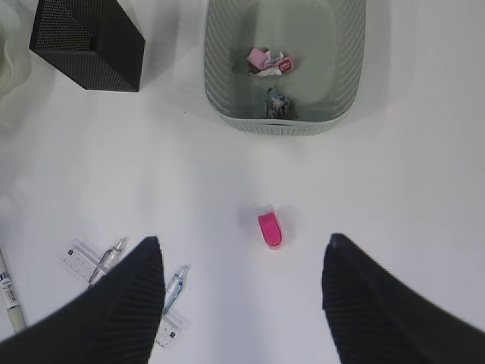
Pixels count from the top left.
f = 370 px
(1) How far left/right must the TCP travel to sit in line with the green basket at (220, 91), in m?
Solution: 0.016 left
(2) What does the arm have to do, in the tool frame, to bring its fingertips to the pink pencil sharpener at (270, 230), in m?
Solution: 0.036 right, 0.147 down and 0.225 forward
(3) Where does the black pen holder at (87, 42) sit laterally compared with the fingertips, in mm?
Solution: 185 left
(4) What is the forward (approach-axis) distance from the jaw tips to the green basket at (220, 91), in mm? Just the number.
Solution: 326
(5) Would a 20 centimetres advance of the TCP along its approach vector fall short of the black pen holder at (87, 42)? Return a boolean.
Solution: true
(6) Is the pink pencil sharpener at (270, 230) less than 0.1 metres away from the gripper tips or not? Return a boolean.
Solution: false
